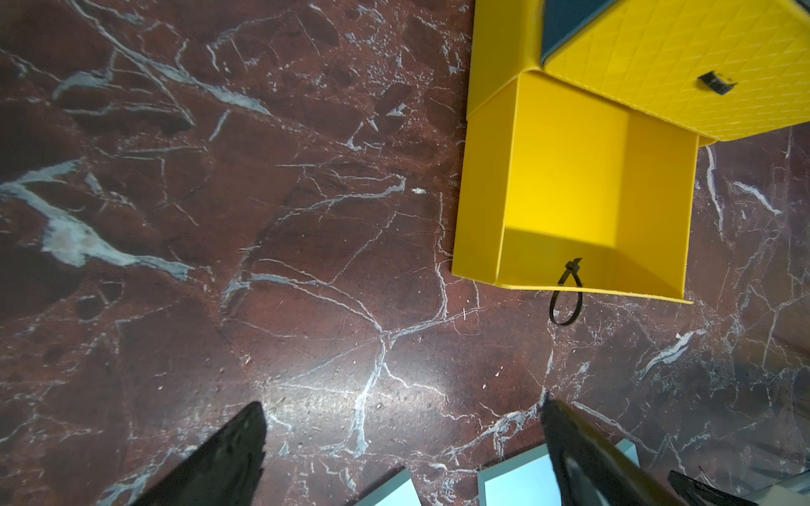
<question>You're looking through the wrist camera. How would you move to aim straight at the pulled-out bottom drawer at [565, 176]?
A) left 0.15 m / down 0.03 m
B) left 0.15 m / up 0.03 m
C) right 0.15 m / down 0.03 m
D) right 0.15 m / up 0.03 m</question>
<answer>D</answer>
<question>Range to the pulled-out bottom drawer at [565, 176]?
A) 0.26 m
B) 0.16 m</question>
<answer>A</answer>
